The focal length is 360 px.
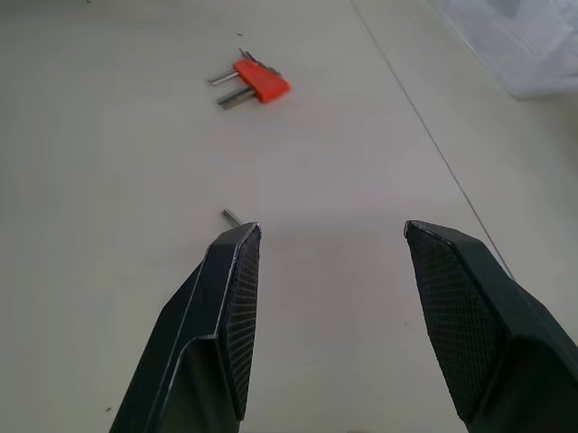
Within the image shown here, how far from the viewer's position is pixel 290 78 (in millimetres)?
327

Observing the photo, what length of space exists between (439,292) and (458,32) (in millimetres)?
453

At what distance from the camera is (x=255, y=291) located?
0.278ft

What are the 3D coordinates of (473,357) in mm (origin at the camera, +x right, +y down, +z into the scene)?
(35, 26, 66)

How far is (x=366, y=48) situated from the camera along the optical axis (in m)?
0.394

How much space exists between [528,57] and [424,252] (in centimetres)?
38.6

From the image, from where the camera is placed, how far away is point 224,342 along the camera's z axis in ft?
0.200

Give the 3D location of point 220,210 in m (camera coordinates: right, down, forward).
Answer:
(-0.041, -0.004, 0.234)

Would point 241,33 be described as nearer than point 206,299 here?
No

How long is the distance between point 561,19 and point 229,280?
0.426 m

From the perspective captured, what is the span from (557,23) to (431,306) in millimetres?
392

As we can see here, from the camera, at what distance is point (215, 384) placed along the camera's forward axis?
0.064 meters

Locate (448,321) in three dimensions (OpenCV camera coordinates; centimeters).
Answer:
(3.5, 2.2, 7.5)

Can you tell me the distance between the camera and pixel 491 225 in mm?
304

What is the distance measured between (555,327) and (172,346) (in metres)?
0.063

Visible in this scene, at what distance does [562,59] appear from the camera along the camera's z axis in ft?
1.106

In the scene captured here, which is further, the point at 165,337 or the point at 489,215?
the point at 489,215

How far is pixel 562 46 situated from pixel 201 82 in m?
0.336

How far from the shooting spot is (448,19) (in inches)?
17.07

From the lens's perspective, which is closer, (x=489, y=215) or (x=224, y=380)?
(x=224, y=380)

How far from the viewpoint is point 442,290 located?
0.078 m
